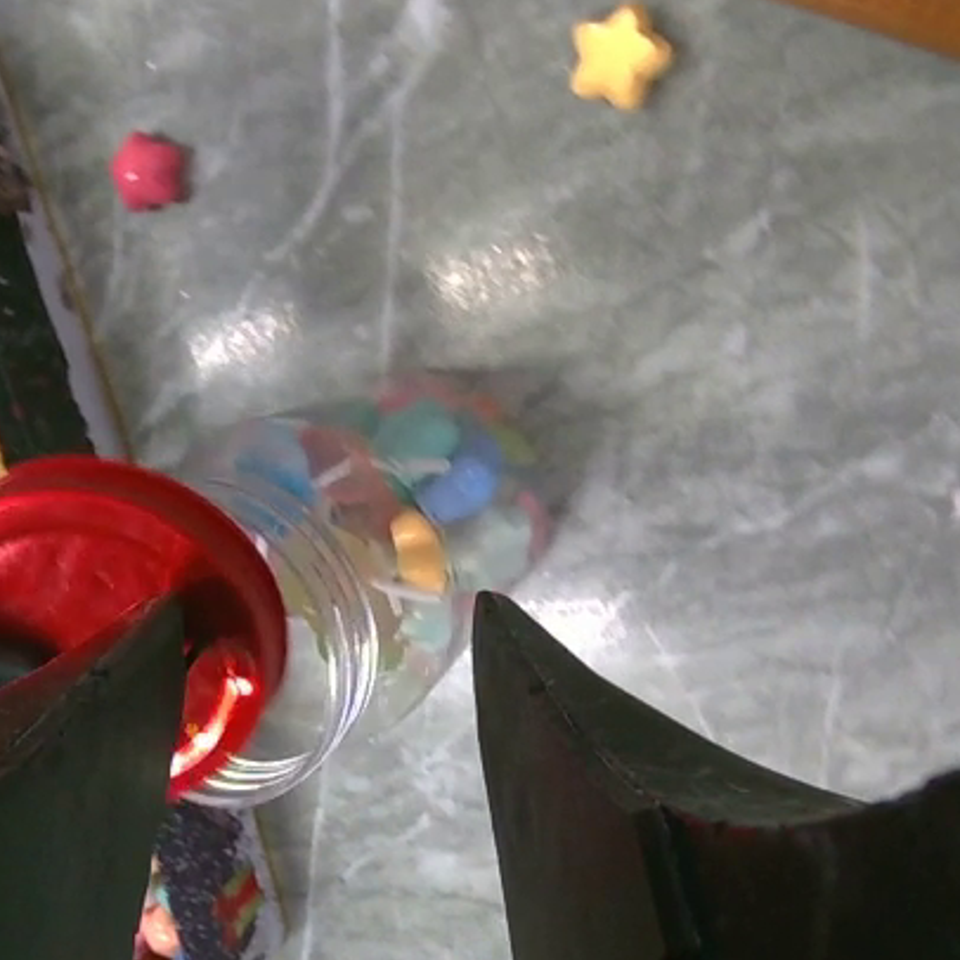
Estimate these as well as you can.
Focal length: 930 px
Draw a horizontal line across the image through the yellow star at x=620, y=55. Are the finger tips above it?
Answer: No.
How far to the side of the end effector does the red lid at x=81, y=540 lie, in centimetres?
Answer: 4 centimetres to the left, more or less.
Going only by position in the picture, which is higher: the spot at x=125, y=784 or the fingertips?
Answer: The fingertips are higher in the picture.
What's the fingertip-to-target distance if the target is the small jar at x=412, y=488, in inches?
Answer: 2 inches in a straight line.
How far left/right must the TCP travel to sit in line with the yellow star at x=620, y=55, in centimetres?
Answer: Around 7 centimetres to the right.
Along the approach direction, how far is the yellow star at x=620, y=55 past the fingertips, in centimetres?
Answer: Estimated 14 centimetres.
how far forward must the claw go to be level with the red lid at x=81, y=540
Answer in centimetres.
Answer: The red lid at x=81, y=540 is 1 centimetre ahead.
